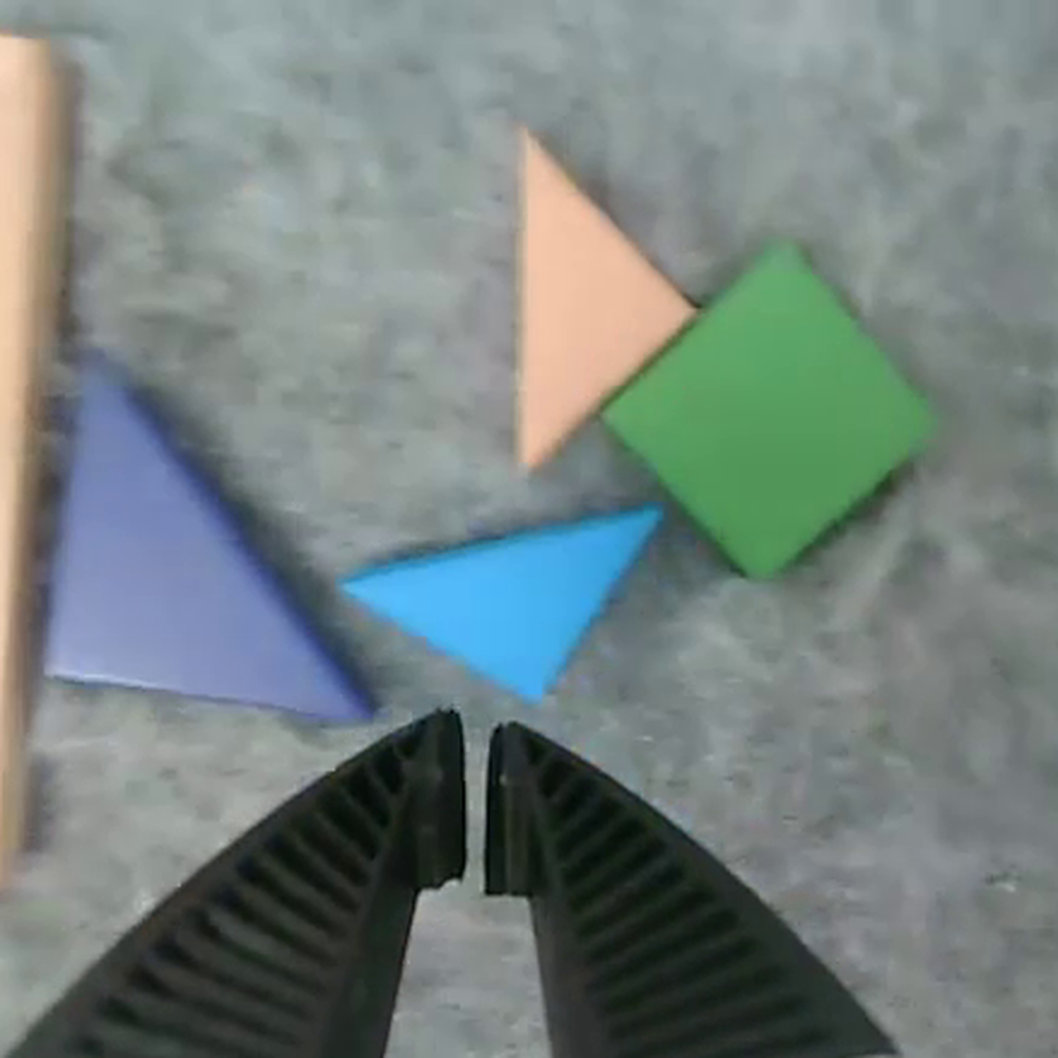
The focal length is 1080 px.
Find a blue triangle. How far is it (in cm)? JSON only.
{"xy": [507, 601], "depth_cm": 16.1}
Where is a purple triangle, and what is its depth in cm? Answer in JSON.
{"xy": [157, 569], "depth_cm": 15.8}
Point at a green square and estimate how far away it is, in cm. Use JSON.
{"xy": [770, 408], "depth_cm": 15.7}
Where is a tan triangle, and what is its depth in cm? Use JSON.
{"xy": [582, 300], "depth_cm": 15.8}
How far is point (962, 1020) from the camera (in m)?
0.18
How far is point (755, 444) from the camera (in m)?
0.16
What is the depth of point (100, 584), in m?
0.16
